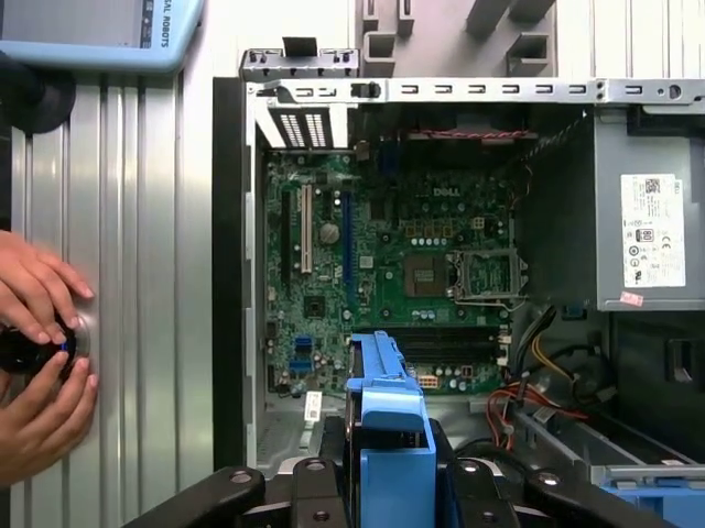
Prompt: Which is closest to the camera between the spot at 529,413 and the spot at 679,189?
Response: spot at 679,189

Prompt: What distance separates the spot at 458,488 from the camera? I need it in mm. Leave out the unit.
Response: 97

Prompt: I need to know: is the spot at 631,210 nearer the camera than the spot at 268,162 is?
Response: yep

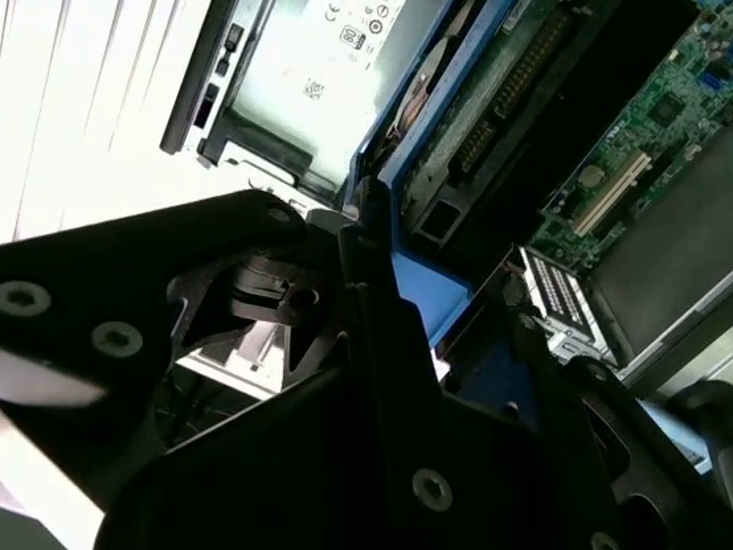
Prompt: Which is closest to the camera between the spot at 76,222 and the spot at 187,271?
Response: spot at 187,271

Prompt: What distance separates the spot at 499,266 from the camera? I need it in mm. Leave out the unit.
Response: 139

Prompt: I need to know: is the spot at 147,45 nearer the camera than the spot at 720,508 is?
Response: nope

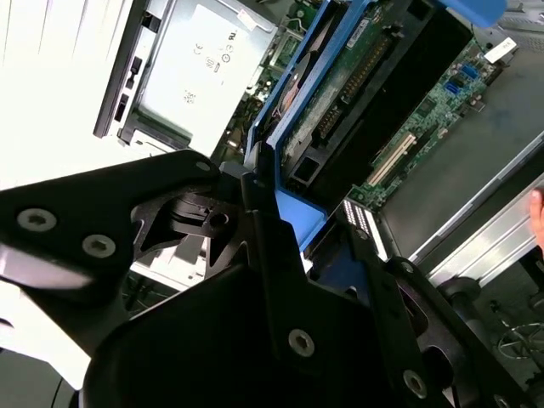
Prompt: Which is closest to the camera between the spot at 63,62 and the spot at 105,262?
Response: spot at 105,262

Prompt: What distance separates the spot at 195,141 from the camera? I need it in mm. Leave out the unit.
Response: 310

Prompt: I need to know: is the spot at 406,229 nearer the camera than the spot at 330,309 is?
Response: nope

